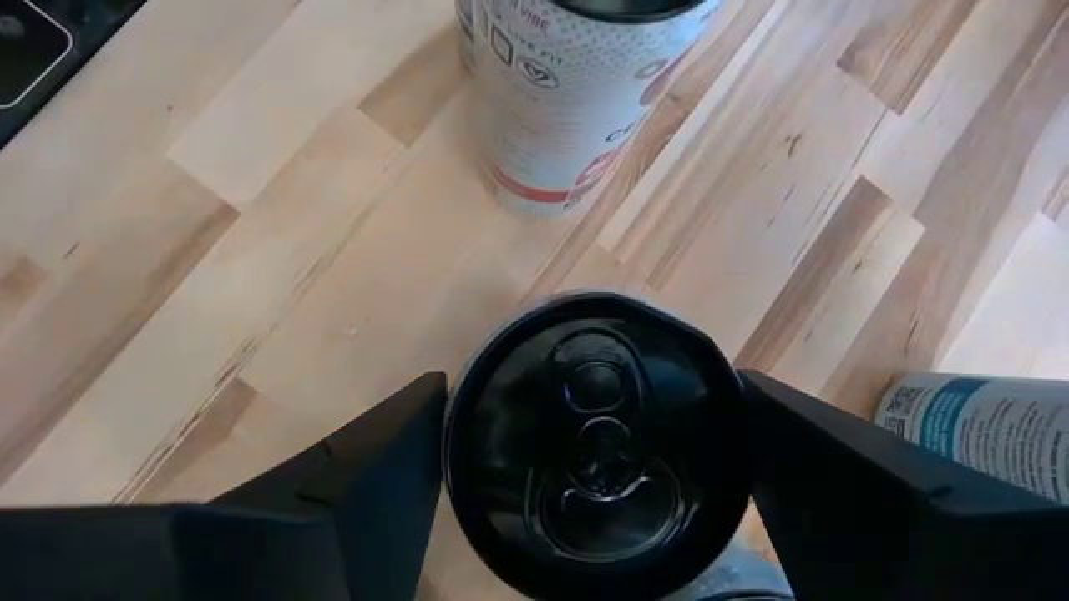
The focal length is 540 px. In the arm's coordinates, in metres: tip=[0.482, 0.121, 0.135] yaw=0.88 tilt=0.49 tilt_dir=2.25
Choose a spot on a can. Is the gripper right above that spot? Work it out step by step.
Can: at (989, 419)
Where the gripper would land: (597, 392)
Offset right in the image ≈ 0.165 m
Offset up in the image ≈ -0.015 m
Image right, in the arm's axes = (cos(yaw), sin(yaw)) = (cos(0.88), sin(0.88)) = (0.637, 0.771)
Image up, in the arm's axes = (-sin(yaw), cos(yaw)) = (-0.771, 0.637)
Move = offset right × image right + offset up × image up = 0.165 × (0.637, 0.771) + (-0.015) × (-0.771, 0.637) = (0.117, 0.118) m
New position = tip + move = (0.482, 0.121) + (0.117, 0.118) = (0.599, 0.239) m
Length of the move = √(0.117² + 0.118²) = 0.166 m
Lined up (within 0.02 m)? 0.166 ≥ 0.02, so no
